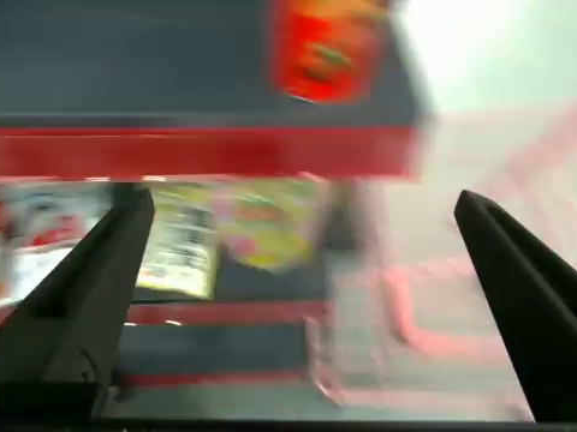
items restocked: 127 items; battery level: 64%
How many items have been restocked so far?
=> So far, 127 items have been restocked.
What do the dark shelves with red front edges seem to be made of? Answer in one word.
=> Metal
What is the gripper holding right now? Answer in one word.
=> Nothing
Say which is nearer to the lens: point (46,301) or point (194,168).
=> point (46,301)
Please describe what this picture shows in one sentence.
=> A blurry view between two black gripper fingers shows dark shelves with red edges holding a red container and some colorful packets, with a pinkish-red frame to the right.
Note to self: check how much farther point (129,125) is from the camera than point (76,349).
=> around 17.5 centimetres
